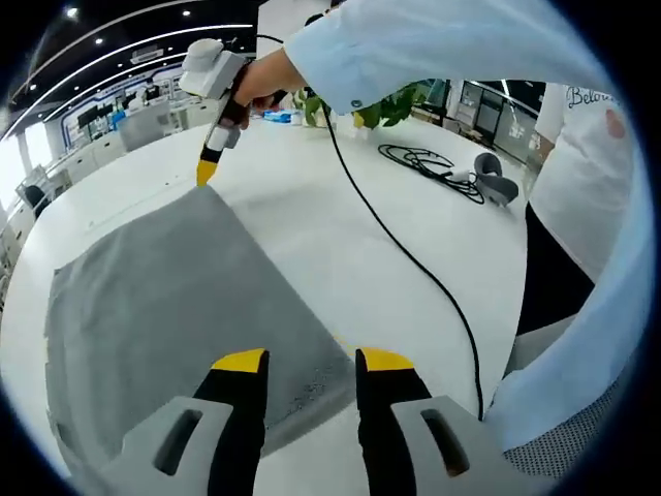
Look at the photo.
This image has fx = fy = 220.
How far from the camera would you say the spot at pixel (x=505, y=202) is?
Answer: 39.3 centimetres
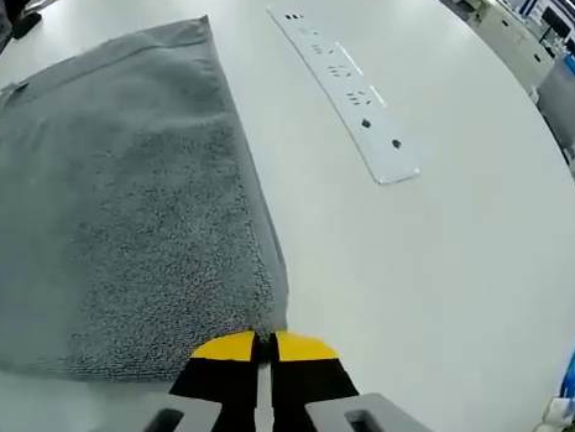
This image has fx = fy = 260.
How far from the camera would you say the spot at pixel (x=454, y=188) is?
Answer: 21.5 centimetres
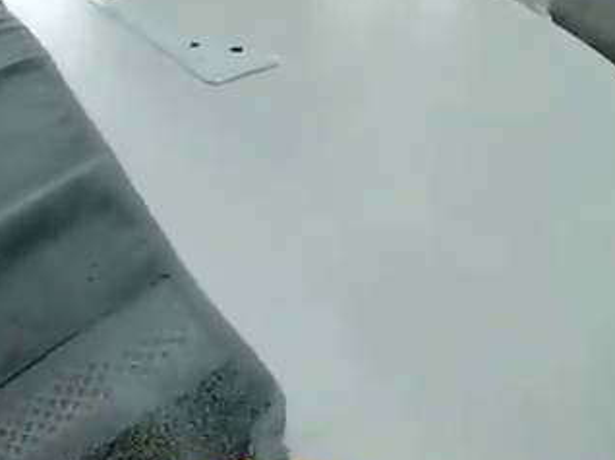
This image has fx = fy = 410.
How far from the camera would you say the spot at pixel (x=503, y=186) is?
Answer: 21.4 centimetres
